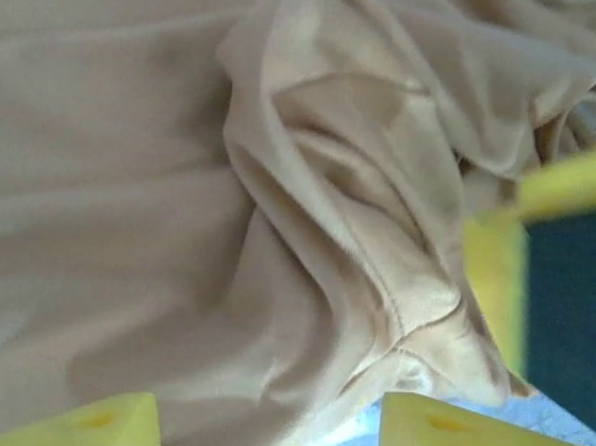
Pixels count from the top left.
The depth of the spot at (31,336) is 154 mm.
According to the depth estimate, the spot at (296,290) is 153 mm from the camera.
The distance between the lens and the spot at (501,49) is 177 mm.
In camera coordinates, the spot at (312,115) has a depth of 146 mm.
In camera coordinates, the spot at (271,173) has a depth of 140 mm.
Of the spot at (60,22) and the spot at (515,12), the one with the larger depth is the spot at (515,12).
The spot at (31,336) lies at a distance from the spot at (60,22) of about 90 mm.
